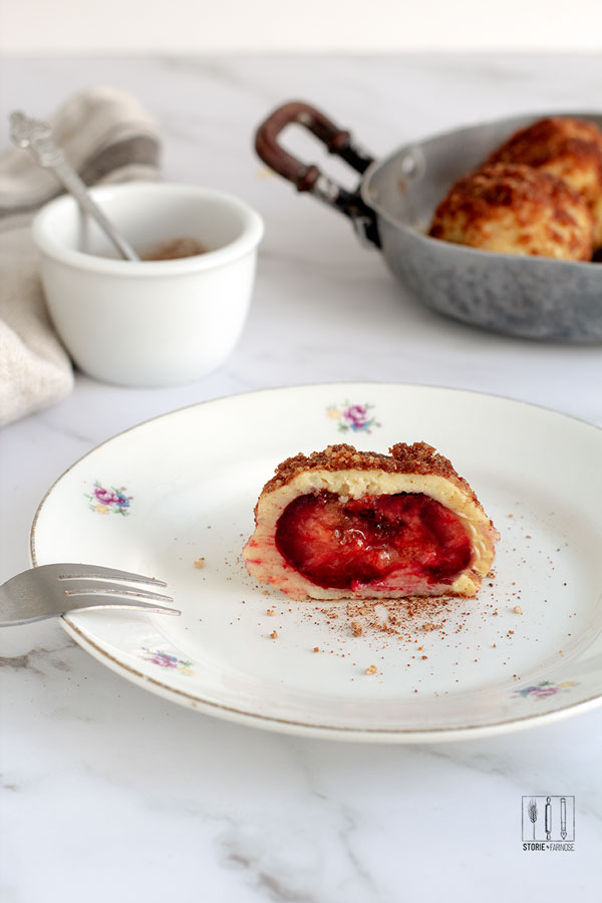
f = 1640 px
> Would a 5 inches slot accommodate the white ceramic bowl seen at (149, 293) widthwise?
yes
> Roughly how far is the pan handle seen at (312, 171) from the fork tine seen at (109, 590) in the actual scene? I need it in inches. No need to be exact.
10 inches
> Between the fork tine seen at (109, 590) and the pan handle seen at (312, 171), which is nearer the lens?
the fork tine
